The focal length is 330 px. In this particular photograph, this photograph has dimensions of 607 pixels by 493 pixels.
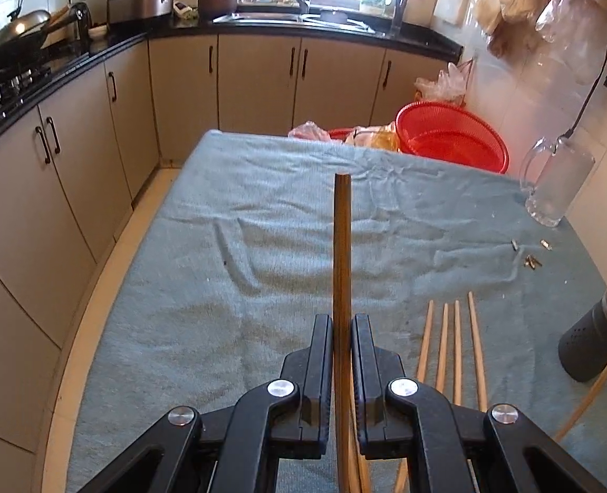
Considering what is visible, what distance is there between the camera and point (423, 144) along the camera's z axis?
911mm

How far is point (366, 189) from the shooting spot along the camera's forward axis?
466 millimetres

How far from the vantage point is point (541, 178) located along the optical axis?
444 mm

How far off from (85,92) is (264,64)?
0.77 m

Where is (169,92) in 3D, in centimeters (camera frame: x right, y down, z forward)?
(-67.1, -73.6, 135.3)

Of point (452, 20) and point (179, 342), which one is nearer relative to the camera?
point (179, 342)

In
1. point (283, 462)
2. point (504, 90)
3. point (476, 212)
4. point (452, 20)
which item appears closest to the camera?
point (283, 462)

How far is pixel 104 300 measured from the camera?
108.5 cm

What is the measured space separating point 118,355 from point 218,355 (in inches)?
3.89

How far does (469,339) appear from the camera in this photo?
11.86 inches

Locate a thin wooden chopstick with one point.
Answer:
[343,258]

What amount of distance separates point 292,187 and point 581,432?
0.49 metres

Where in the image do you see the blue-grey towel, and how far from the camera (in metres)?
(266, 258), 0.357 metres

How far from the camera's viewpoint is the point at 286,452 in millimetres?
65

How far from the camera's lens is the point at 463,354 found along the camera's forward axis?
0.29 m

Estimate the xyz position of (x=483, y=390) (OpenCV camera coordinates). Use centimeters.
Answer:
(16.9, 14.2, 25.5)

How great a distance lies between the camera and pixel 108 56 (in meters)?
0.90

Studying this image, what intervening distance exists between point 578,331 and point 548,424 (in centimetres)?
11.5

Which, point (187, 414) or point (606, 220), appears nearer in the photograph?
point (187, 414)
